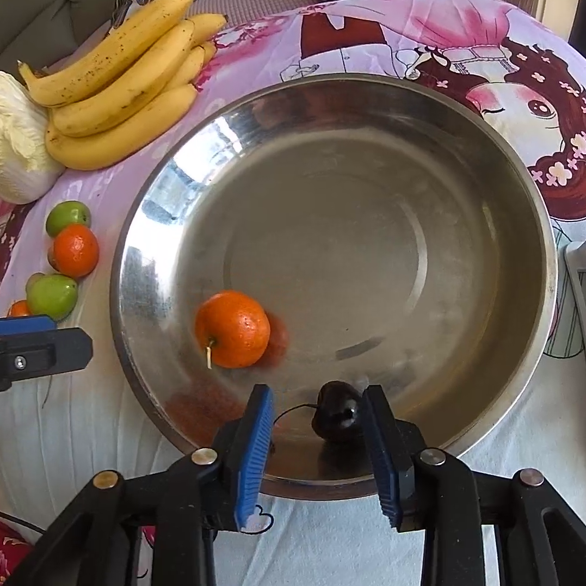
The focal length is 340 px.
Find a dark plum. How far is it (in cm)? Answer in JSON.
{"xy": [335, 409], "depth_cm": 13.7}
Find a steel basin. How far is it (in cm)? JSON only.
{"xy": [499, 184], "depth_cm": 15.1}
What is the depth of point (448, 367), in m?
0.15
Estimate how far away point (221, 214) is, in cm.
20.5
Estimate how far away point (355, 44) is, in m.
0.24
